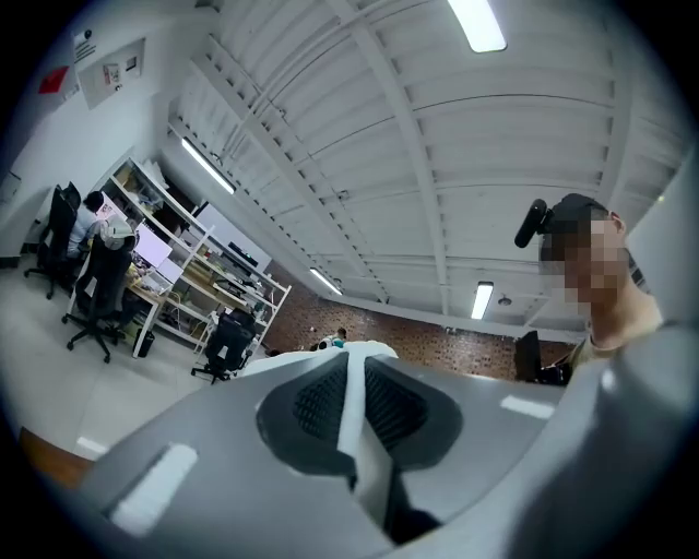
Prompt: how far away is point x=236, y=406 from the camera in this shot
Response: 0.051 m.

